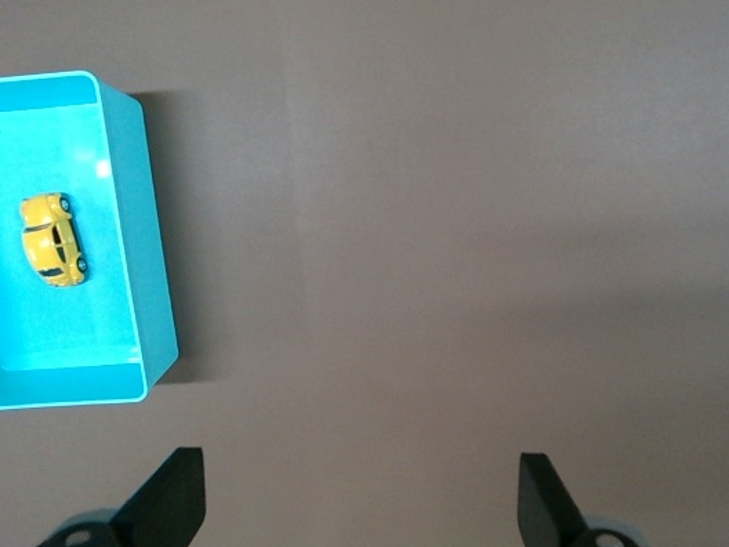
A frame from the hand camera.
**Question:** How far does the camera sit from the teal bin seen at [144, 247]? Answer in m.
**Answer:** 0.58 m

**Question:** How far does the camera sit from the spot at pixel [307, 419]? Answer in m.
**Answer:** 0.65 m

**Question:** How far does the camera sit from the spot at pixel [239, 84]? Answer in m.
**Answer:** 0.59 m

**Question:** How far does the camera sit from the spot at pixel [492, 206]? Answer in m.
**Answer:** 0.59 m

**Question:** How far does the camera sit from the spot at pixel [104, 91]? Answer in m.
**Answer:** 0.52 m

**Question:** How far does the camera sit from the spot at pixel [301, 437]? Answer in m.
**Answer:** 0.65 m

